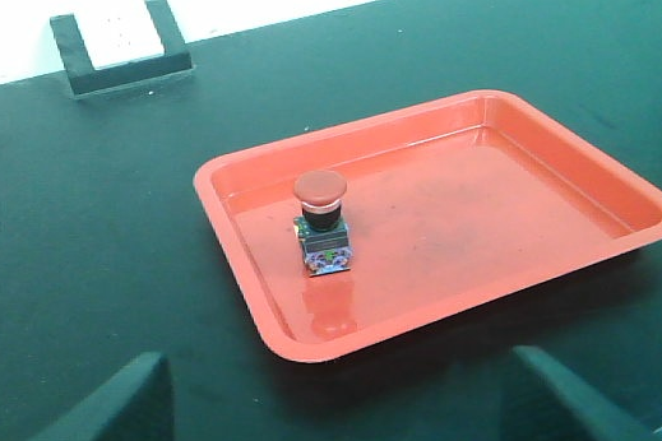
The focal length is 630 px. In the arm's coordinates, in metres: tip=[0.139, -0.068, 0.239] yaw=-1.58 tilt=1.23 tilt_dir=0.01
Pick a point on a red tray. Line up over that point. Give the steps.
Red tray: pixel (477, 202)
Spot straight below the gripper: below the picture
Gap right in the picture ≈ 0.116 m
Gap up in the picture ≈ 0.360 m
Picture right, in the arm's axes = (cos(yaw), sin(yaw)) = (cos(-1.58), sin(-1.58)) = (-0.009, -1.000)
Picture up, in the arm's axes = (-sin(yaw), cos(yaw)) = (1.000, -0.009)
Move = gap right × picture right + gap up × picture up = 0.116 × (-0.009, -1.000) + 0.360 × (1.000, -0.009) = (0.359, -0.119) m
Goal = tip + move = (0.139, -0.068) + (0.359, -0.119) = (0.498, -0.187) m
Distance to move = √(0.359² + (-0.119)²) = 0.378 m
Already lined up (within 0.02 m)? 0.378 ≥ 0.02, so no
